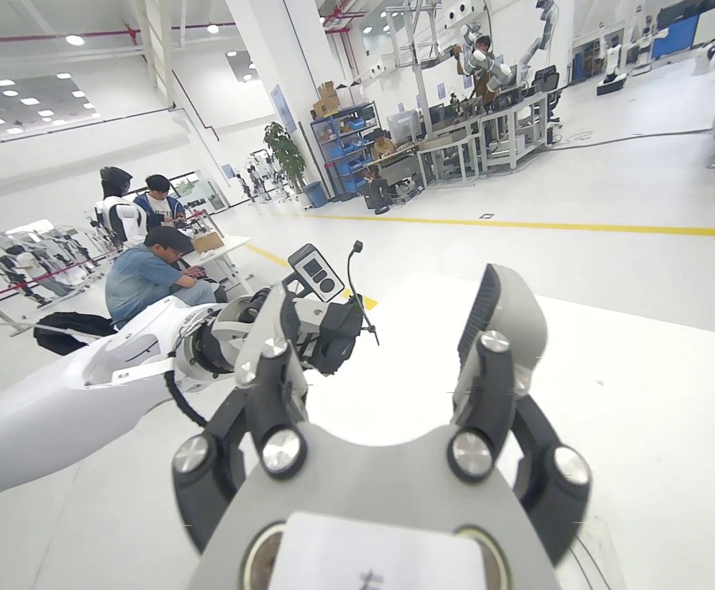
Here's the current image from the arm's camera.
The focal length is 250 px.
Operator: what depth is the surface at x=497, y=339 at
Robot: around 0.08 m
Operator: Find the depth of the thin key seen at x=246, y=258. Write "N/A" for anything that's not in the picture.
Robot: N/A
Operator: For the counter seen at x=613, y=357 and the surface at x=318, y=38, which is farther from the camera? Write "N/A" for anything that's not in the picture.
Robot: the surface at x=318, y=38
